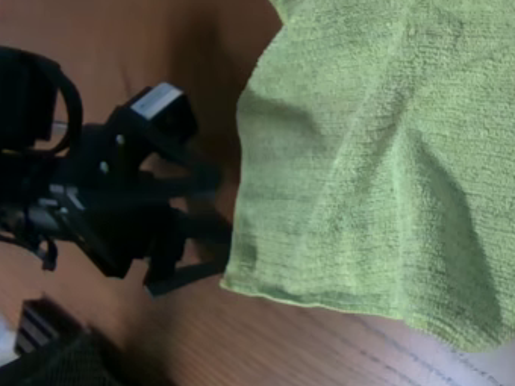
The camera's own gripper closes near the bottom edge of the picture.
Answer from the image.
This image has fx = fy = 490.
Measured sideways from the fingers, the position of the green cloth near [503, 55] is 3.5 inches right.
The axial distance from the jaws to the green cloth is 7.6 inches.
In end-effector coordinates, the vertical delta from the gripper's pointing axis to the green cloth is 1.1 inches up.
